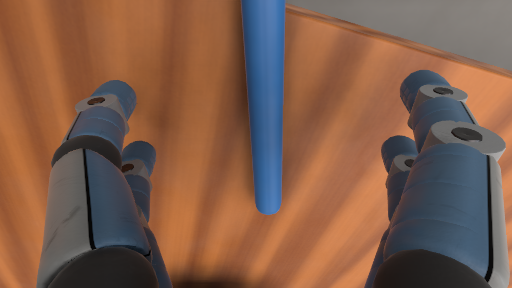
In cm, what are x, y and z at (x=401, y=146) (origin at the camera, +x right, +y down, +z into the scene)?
(7.6, 0.1, 12.8)

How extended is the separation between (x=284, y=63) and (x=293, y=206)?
13.0cm

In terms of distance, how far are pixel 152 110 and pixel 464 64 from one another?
200mm

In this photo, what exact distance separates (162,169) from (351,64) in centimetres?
16.1

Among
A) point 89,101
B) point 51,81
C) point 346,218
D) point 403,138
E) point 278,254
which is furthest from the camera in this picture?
point 278,254

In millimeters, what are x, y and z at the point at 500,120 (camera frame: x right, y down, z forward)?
(166, -16, 168)

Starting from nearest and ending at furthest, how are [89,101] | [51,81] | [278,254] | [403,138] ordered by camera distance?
[89,101]
[403,138]
[51,81]
[278,254]

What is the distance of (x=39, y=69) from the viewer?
15.8 cm

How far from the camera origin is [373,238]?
0.811ft

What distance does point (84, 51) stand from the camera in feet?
0.494

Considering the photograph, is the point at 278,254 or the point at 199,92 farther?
the point at 278,254

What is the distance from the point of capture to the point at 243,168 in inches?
7.88

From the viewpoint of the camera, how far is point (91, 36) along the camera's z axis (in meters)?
0.145

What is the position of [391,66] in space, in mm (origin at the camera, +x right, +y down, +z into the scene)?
(82, -47, 149)

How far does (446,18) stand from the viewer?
82.0 centimetres

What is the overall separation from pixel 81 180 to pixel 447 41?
1.130 meters

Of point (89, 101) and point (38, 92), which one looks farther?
point (38, 92)

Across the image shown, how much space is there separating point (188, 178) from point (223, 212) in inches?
1.97

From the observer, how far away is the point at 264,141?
15.8cm

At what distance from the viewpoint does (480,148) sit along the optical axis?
0.215 ft

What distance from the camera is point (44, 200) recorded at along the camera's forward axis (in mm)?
231

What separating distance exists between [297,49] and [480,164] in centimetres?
10.9
